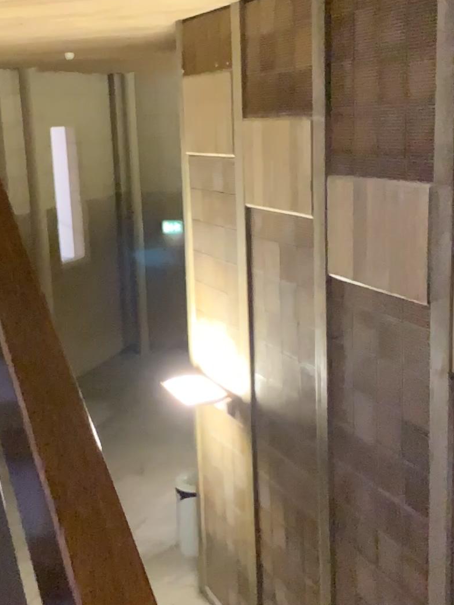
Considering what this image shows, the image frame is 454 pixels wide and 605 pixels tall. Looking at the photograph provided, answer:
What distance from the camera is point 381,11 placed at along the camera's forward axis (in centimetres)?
468

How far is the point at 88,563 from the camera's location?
55cm

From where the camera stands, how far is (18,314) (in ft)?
2.47

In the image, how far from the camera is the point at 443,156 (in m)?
4.33

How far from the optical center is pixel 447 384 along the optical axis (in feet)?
14.9

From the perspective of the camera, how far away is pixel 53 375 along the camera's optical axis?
0.69 metres

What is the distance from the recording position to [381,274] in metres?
4.92

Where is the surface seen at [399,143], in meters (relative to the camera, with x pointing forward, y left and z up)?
(4.66, -0.85, 0.78)

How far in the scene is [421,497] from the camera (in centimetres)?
489

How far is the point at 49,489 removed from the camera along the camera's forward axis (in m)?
0.62
